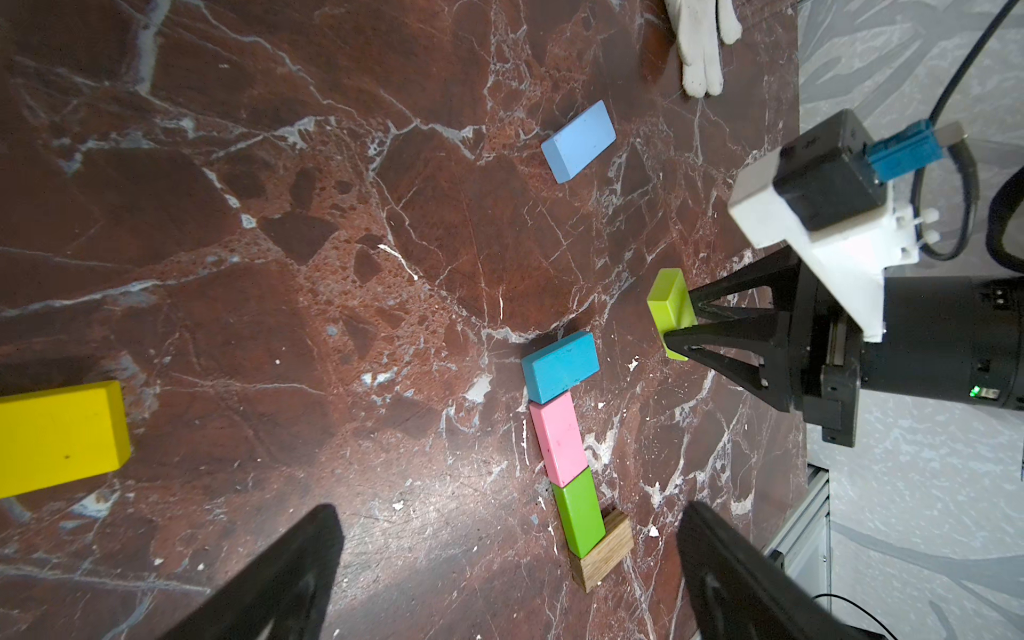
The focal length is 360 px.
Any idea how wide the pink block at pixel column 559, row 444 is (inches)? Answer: 1.3
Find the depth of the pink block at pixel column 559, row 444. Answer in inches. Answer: 10.1
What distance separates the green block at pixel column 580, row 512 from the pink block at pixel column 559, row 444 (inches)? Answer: 2.3
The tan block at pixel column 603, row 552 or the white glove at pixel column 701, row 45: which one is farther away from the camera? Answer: white glove
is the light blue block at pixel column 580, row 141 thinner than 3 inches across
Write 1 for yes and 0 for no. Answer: 1
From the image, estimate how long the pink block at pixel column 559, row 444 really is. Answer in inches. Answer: 2.4
